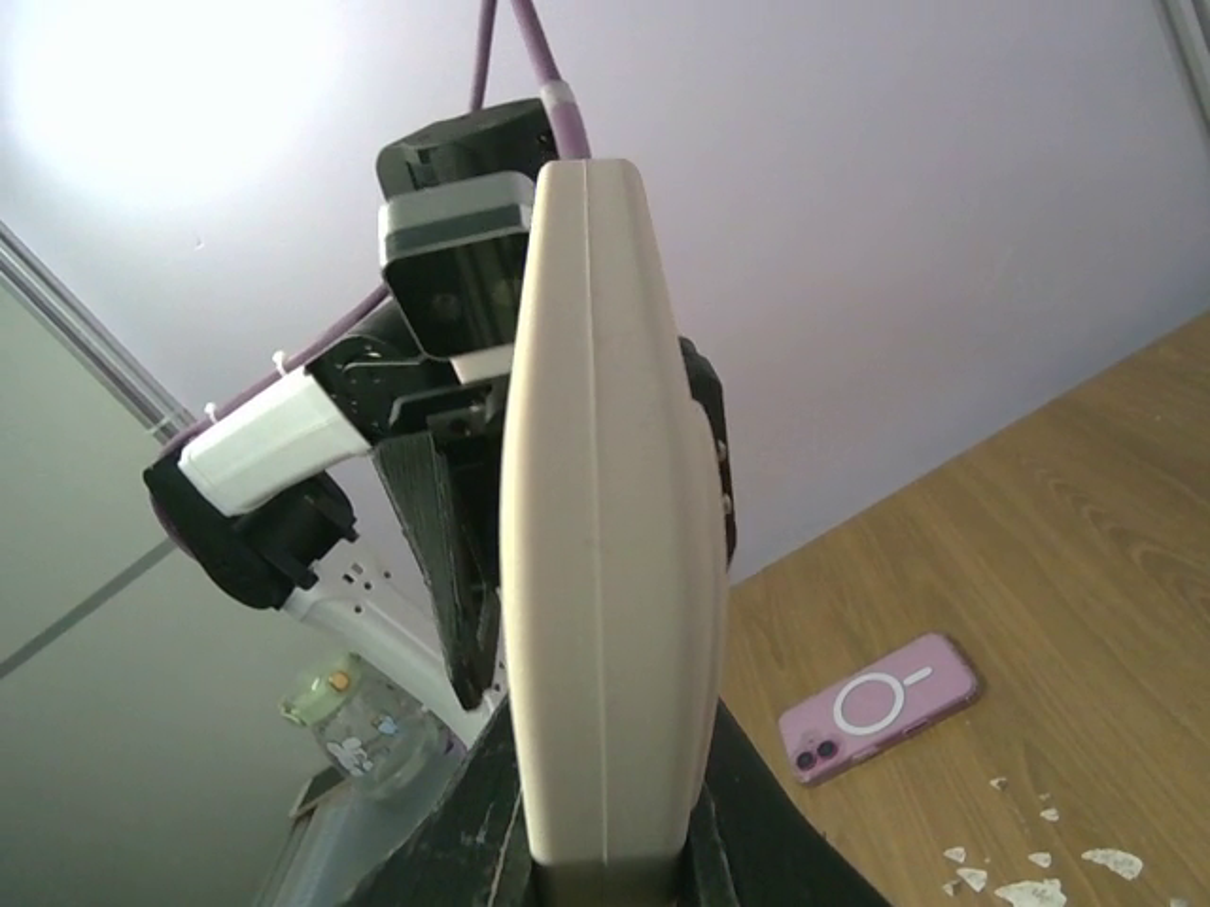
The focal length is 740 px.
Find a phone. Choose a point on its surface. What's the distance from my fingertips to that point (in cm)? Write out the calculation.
Where the fingertips would meet: pixel (611, 710), depth ≈ 9.6 cm
Phone: pixel (921, 681), depth ≈ 54.2 cm
Forward = object depth - fingertip depth = 54.2 - 9.6 = 44.6 cm
Right of the fingertips ≈ 23.1 cm
Down from the fingertips ≈ 13.3 cm
Straight-line distance = √(forward² + right² + down²) = √(44.6² + 23.1² + 13.3²) = 52.0 cm
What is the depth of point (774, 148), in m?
0.69
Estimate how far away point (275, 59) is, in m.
0.67
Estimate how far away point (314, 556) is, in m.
0.51
